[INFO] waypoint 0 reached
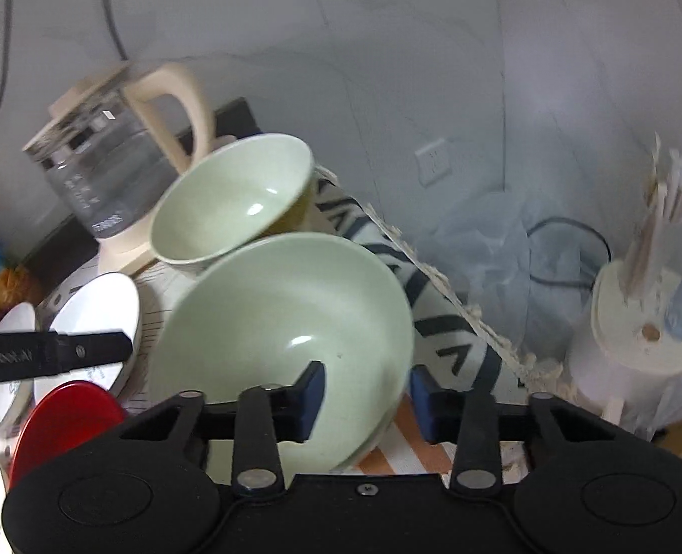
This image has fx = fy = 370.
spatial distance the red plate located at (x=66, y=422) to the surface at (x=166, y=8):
19 in
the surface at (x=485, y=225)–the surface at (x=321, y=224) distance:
24 in
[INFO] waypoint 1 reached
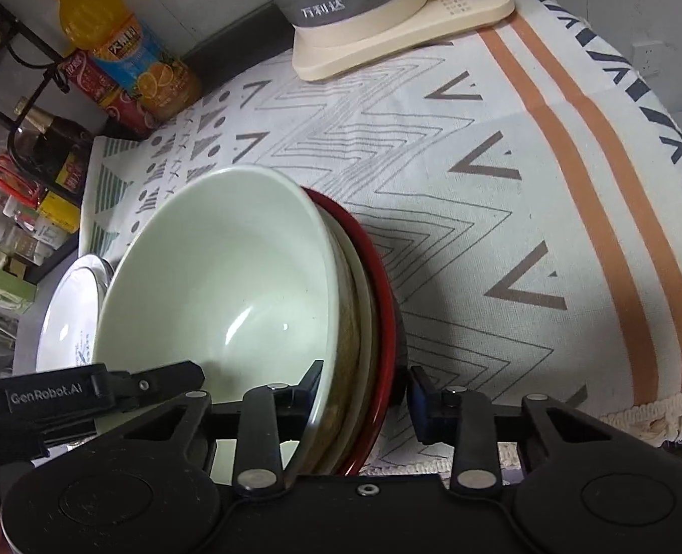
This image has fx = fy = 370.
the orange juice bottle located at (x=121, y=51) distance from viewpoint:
13 in
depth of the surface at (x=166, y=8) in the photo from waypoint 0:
14 in
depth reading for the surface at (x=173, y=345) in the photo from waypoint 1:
8 in
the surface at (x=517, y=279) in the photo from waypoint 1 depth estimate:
7 in
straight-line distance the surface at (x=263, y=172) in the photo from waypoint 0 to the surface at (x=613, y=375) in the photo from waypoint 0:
21 in
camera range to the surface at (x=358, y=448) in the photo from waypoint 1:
4 in
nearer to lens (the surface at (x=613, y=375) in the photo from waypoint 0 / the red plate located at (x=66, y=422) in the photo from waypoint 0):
the red plate located at (x=66, y=422) in the photo from waypoint 0
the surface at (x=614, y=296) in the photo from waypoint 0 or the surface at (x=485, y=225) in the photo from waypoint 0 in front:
the surface at (x=614, y=296) in the photo from waypoint 0
